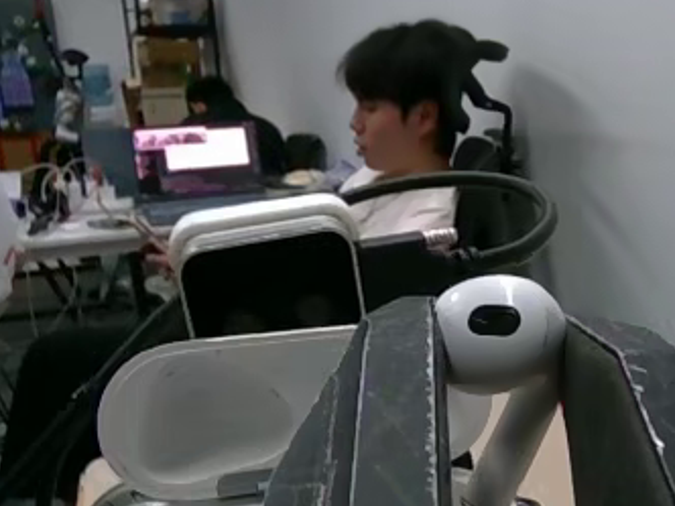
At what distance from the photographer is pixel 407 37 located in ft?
3.975

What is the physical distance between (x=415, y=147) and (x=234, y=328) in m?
1.067

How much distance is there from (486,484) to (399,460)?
0.201ft

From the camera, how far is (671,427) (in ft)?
0.213

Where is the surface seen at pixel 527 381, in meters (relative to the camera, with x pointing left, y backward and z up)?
(-0.023, -0.096, -0.016)

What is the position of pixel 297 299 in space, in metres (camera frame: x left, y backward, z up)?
(0.009, -0.195, -0.011)

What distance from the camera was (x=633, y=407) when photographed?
0.223ft

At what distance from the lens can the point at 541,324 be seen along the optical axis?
3.76 inches

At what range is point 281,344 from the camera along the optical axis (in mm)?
165

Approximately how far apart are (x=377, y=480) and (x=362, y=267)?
14.3cm

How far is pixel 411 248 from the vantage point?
0.705 feet

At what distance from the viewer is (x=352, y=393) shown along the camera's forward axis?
72 mm

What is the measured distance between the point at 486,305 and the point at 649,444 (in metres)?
0.036

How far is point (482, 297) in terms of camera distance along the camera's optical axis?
0.099 meters

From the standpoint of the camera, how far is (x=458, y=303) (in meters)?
0.099

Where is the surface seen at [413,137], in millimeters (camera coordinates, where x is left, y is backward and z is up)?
(-119, -1225, 175)
